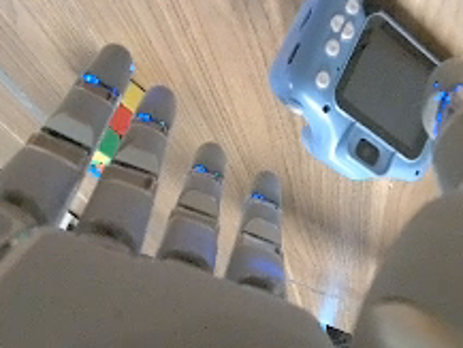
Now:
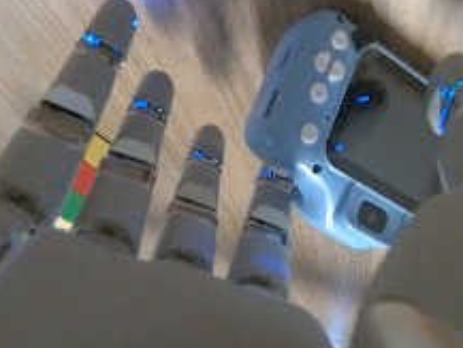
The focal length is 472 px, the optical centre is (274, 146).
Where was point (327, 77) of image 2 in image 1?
[340, 36]
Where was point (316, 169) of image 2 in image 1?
[326, 109]
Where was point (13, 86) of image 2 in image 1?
[63, 32]
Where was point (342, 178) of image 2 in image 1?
[346, 118]
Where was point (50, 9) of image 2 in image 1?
out of view
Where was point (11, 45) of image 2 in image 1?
out of view
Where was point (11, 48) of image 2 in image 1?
out of view
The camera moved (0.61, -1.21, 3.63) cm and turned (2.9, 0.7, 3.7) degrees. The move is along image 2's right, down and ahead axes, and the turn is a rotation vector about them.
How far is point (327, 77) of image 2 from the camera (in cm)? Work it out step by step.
Same point in image 1: (340, 36)
Lens distortion: small, but non-square pixels can throw off triangulation
Estimated depth ≈ 14.0 cm
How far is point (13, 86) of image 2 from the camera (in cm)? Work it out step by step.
Same point in image 1: (63, 32)
Lens distortion: small, but non-square pixels can throw off triangulation
Estimated depth ≈ 28.7 cm
